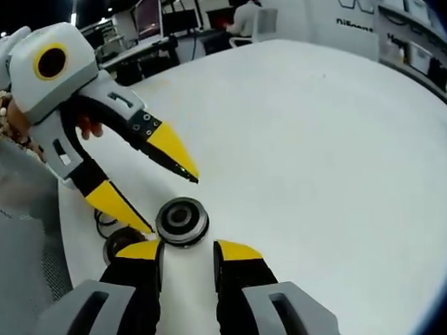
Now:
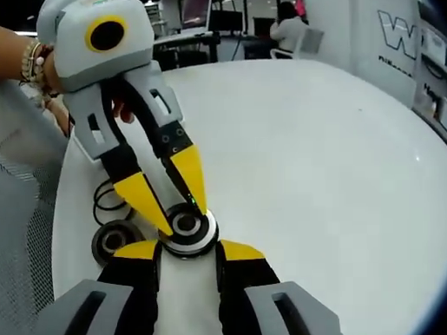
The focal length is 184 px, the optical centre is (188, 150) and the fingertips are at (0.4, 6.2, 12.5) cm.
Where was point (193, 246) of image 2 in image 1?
[190, 233]
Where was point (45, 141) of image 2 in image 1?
[36, 179]
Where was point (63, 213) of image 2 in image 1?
[71, 238]
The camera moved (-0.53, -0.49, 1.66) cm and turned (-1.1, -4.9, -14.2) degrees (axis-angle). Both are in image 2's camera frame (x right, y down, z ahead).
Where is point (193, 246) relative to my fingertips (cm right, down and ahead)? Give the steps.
In image 1: (190, 233)
Lens distortion: too large to triangulate
Depth ≈ 11.0 cm
Right of the camera ≈ 0.3 cm
Down from the camera ≈ 6.4 cm
From the fingertips = (right, down, depth) - fingertips = (0.3, 6.4, 11.0) - (0.4, 6.2, 12.5) = (-0.1, 0.2, -1.5) cm
Between the fingers? yes
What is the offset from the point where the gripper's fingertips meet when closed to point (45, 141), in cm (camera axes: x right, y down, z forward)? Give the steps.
In image 1: (36, 179)
Lens distortion: too large to triangulate
Depth ≈ 23.0 cm
Right of the camera ≈ -23.1 cm
Down from the camera ≈ -1.3 cm
From the fingertips = (right, down, depth) - fingertips = (-23.1, -1.3, 23.0) - (0.4, 6.2, 12.5) = (-23.5, -7.5, 10.5) cm
Between the fingers? no
